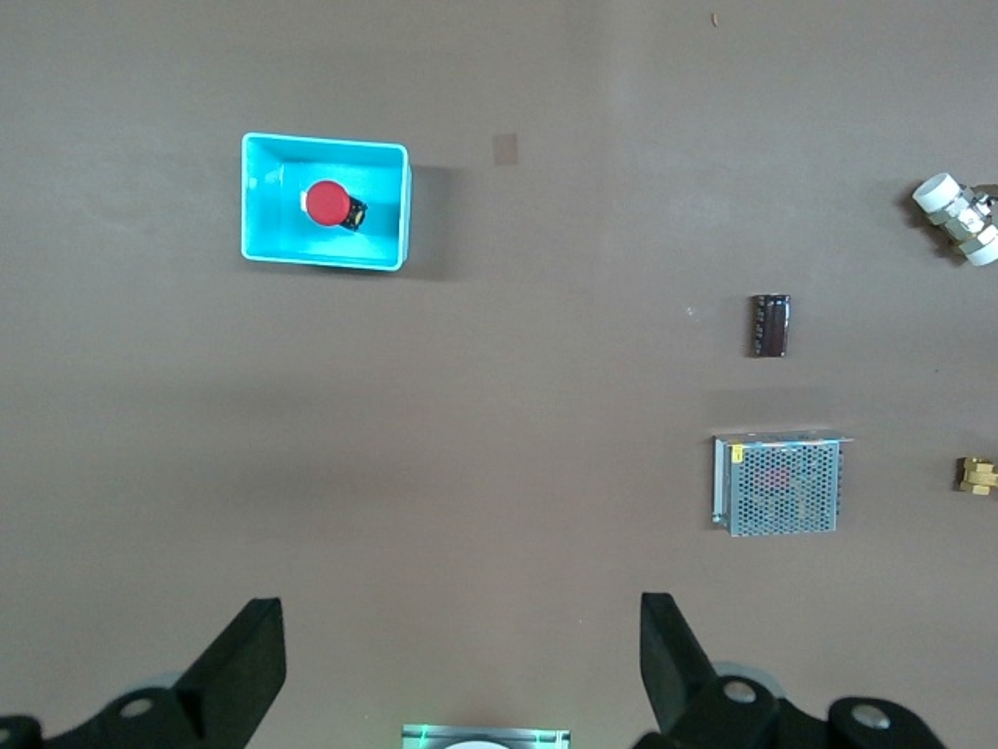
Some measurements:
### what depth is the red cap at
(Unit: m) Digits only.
0.523

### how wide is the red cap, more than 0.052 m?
no

